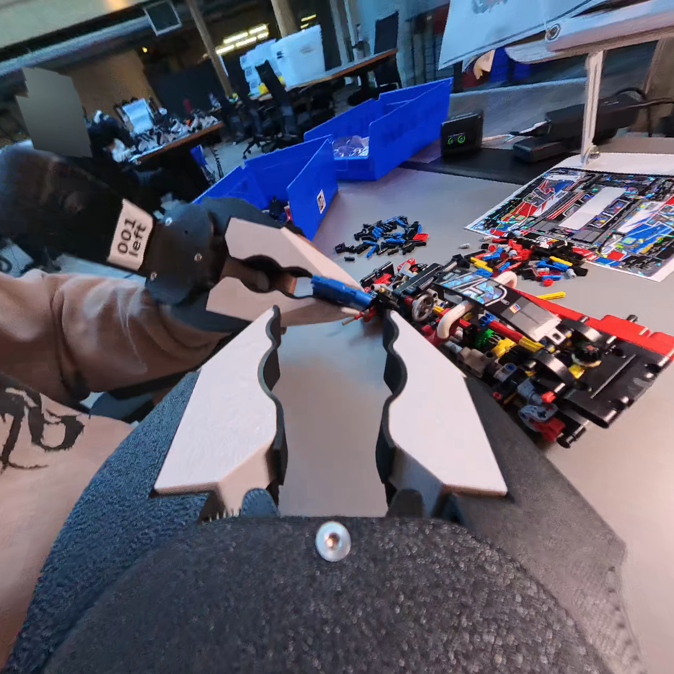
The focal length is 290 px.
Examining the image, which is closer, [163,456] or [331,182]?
[163,456]

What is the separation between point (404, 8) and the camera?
4106mm

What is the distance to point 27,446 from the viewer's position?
20.2 centimetres

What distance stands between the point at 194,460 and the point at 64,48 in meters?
7.889

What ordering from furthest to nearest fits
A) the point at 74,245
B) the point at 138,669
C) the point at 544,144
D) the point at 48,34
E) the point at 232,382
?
the point at 48,34, the point at 544,144, the point at 74,245, the point at 232,382, the point at 138,669

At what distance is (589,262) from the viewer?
0.288m

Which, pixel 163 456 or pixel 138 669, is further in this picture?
pixel 163 456

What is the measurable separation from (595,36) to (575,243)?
7.29 inches

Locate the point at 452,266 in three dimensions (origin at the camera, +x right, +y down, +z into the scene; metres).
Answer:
(0.095, -0.058, 0.240)

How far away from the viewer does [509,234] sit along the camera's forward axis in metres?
0.345

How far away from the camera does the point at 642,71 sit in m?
2.536

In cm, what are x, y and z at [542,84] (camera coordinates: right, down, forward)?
(226.9, -278.8, 323.8)

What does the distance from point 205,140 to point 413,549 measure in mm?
3246

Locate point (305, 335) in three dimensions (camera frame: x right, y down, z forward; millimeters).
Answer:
(-37, -2, 335)

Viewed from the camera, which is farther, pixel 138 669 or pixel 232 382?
pixel 232 382

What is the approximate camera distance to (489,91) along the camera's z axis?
371.6 cm

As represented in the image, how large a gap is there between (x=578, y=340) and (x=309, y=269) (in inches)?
6.71

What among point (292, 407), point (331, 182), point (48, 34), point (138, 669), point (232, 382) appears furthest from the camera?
point (48, 34)

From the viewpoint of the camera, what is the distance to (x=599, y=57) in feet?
1.022

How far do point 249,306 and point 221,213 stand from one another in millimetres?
69

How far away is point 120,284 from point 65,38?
7.579m

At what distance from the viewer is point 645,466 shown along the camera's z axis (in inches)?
6.58

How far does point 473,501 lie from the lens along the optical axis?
6.0 cm
